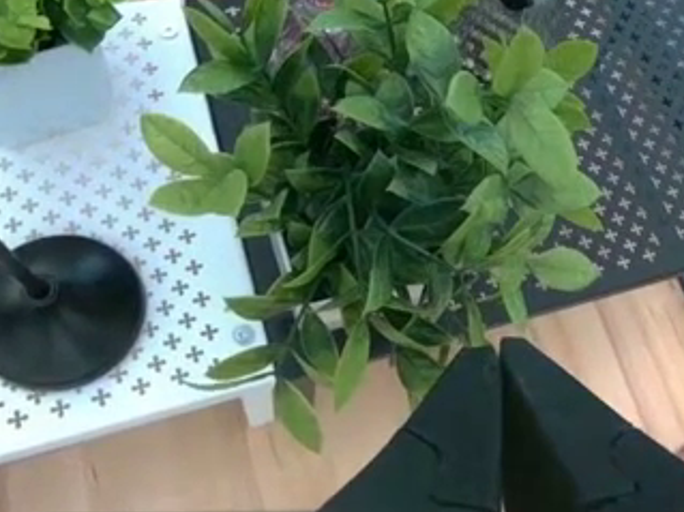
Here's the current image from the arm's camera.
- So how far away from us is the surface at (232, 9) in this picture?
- Around 38.9 centimeters.
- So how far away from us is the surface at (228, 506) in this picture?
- Around 42.0 centimeters.
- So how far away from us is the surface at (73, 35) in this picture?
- Around 27.4 centimeters.
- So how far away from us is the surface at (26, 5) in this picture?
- Around 25.0 centimeters.
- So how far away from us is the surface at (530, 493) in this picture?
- Around 8.1 centimeters.
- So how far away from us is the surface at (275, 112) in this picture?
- Around 22.9 centimeters.
